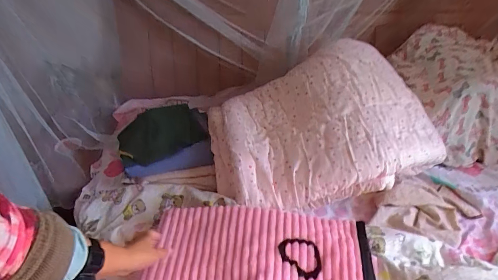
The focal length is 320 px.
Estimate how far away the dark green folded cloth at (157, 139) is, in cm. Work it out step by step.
Edges: (118, 149), (205, 115)
Real size ~ 32.4 cm
Size in pixels = sqrt((205 - 118)**2 + (149 - 115)**2) = 93 px
Depth = focal length * real size / size in pixels = 320 * 32.4 / 93 = 111.5 cm
